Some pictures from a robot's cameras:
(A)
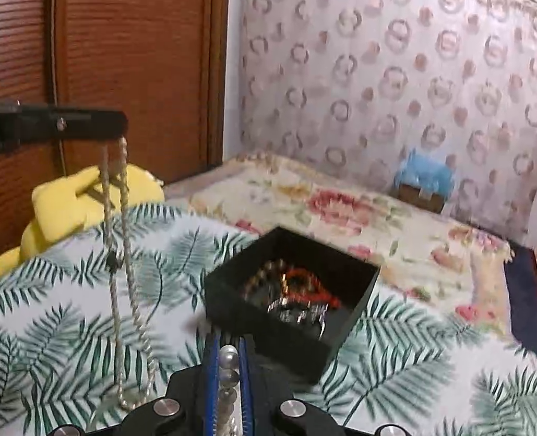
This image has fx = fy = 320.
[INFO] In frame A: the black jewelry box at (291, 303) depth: 310 mm
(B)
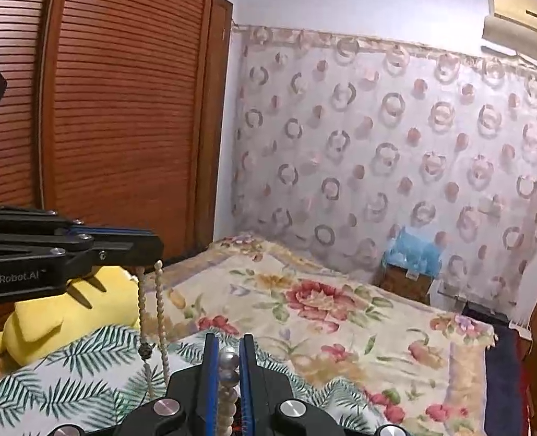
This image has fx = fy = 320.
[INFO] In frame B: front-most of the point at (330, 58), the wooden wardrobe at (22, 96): the wooden wardrobe at (22, 96)
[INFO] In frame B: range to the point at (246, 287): 1225 mm
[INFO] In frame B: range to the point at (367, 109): 1904 mm
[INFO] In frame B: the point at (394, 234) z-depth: 1983 mm
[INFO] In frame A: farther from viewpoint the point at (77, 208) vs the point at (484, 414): the point at (77, 208)
